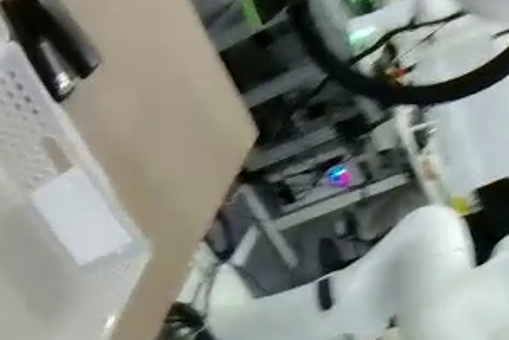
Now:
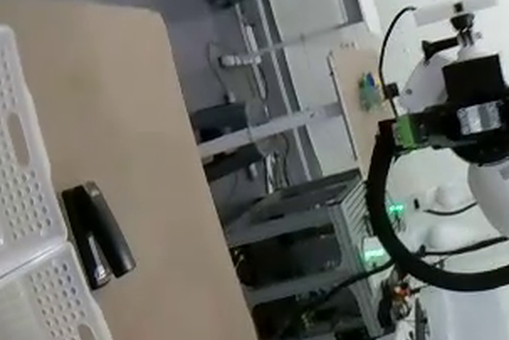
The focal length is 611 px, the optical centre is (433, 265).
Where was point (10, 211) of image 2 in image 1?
out of view
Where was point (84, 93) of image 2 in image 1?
out of view
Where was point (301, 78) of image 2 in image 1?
out of view
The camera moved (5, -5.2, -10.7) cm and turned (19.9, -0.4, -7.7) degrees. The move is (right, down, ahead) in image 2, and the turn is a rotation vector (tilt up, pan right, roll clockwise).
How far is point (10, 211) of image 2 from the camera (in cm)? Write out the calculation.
Match in image 1: out of view, so can't triangulate
Depth: about 48.4 cm
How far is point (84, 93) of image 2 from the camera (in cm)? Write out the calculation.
Match in image 1: out of view, so can't triangulate
Depth: about 65.7 cm
